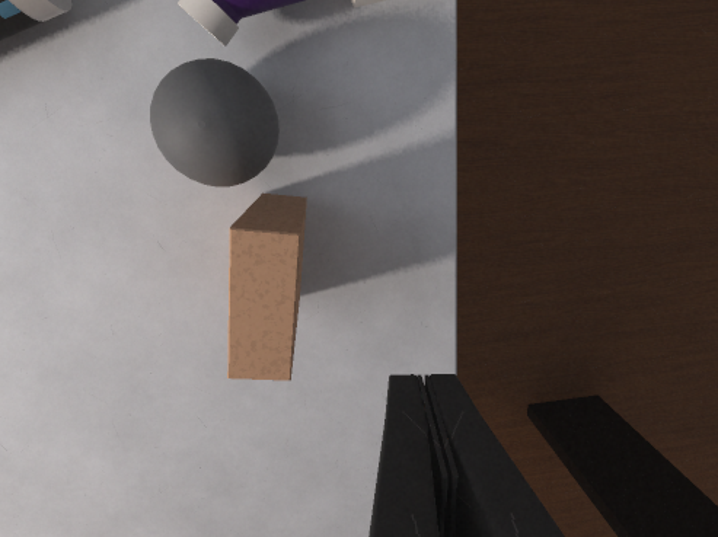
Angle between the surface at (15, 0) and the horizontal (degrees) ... 57 degrees
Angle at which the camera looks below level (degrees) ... 71 degrees
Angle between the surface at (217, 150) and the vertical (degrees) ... 66 degrees
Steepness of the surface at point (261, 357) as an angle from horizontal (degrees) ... 0 degrees
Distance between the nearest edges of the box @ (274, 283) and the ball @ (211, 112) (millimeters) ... 13 mm
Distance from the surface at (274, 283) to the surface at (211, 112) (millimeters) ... 95 mm
